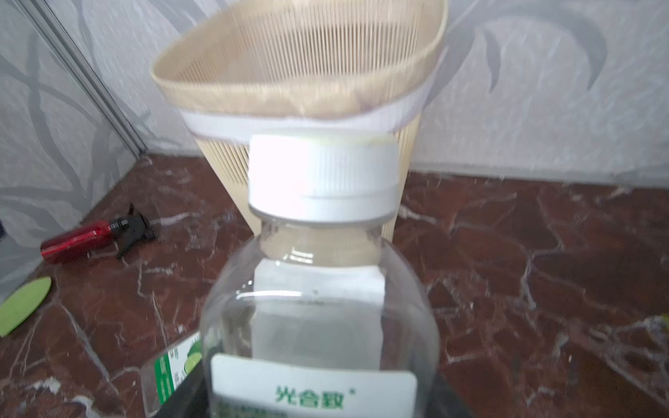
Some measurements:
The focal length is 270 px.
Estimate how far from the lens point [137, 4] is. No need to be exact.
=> 0.45 m
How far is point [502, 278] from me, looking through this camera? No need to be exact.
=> 0.39 m
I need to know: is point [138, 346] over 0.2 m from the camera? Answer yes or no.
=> yes
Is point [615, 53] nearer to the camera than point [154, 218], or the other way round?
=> point [615, 53]
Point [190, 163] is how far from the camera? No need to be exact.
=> 0.63 m
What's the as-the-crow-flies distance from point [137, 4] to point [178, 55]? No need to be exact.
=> 0.36 m
